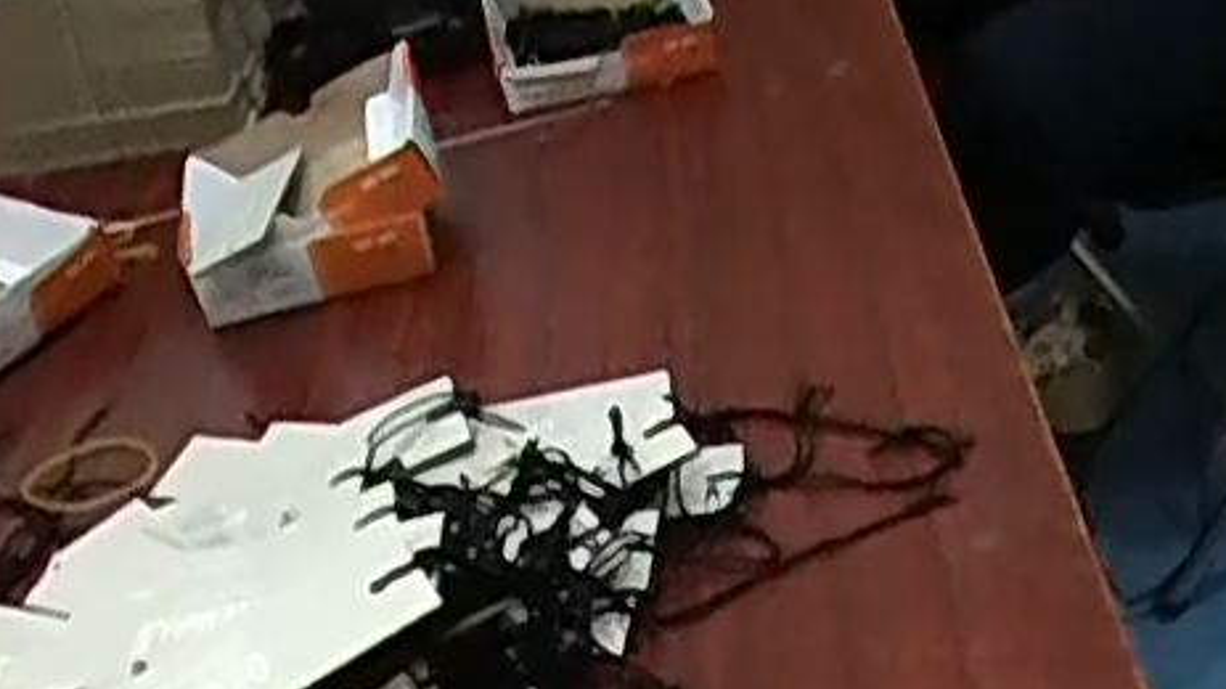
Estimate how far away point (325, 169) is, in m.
0.70
